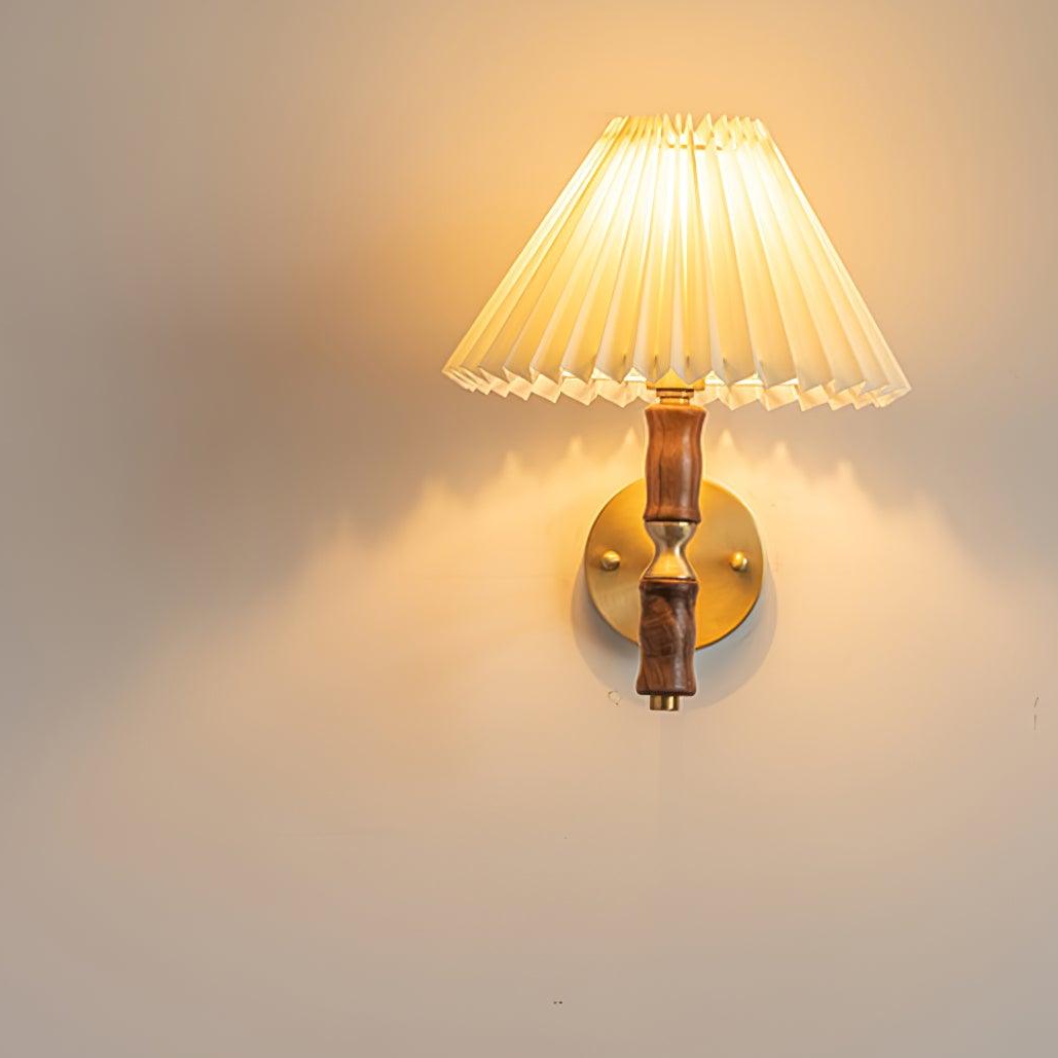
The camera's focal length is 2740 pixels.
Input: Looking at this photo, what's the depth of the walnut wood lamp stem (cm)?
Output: 139
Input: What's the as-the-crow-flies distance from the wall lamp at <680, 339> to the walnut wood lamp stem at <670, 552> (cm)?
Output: 11
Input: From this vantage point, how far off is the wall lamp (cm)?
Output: 133
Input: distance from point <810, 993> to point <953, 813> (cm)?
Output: 12
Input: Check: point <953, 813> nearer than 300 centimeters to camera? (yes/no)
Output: Yes.
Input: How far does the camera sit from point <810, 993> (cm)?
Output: 144
